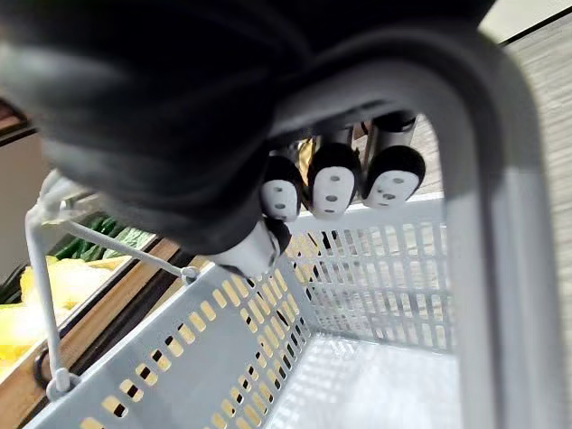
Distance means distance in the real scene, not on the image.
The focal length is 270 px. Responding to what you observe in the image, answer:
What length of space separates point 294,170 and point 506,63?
0.059 m

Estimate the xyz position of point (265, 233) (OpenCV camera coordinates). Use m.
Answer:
(-0.007, 0.007, 0.097)

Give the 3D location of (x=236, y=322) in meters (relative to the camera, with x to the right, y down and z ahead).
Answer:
(-0.050, 0.109, 0.269)

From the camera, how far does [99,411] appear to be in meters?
0.172

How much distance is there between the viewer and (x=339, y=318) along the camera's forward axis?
13.03 inches

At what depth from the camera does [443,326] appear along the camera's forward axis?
10.63 inches

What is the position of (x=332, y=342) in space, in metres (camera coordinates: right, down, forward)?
(0.056, 0.158, 0.331)

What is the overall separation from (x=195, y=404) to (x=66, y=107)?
25.3 centimetres

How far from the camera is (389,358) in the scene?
11.40 inches

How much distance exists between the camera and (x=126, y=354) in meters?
0.190

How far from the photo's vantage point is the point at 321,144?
96 mm

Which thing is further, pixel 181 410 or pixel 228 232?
pixel 181 410

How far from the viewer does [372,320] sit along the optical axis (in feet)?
0.996

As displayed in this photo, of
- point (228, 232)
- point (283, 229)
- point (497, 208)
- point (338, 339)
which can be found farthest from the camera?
point (338, 339)

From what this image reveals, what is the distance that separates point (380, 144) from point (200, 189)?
0.065m

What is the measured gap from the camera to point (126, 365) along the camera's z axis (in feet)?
0.619

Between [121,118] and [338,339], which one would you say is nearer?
[121,118]

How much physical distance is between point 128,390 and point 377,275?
234 millimetres

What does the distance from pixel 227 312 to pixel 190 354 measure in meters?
0.049

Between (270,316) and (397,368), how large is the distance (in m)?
0.142

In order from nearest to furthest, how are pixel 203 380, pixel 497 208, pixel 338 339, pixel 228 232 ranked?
1. pixel 497 208
2. pixel 228 232
3. pixel 203 380
4. pixel 338 339

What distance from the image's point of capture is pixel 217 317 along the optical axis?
0.828 ft
